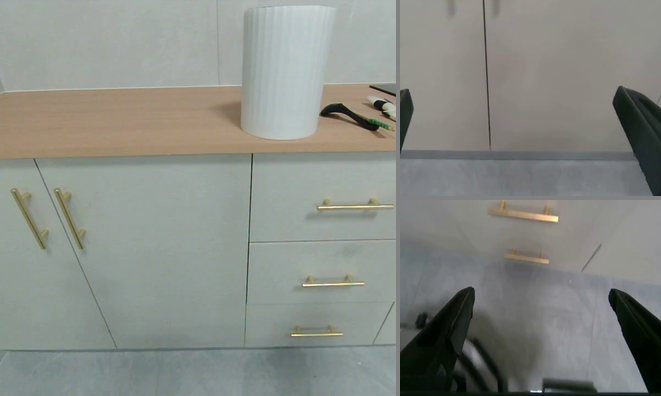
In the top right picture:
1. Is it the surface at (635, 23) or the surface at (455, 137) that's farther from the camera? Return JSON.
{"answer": "surface at (455, 137)"}
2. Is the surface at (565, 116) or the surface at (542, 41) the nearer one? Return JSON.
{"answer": "surface at (542, 41)"}
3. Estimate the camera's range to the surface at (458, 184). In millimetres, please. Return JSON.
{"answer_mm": 762}
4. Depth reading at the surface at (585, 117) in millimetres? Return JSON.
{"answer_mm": 691}
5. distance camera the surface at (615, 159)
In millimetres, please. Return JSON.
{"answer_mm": 879}
